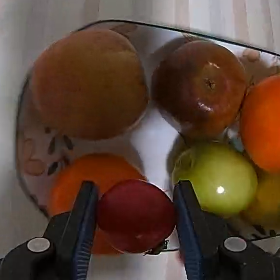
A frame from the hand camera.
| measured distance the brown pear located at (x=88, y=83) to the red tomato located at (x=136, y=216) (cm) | 7.2 |
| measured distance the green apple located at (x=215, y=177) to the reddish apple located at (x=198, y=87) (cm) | 5.7 |
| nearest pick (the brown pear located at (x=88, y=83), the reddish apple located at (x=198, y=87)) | brown pear |
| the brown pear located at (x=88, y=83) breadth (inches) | 2.5 |
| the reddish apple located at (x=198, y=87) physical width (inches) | 2.4 |
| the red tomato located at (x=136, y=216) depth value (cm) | 10.7 |
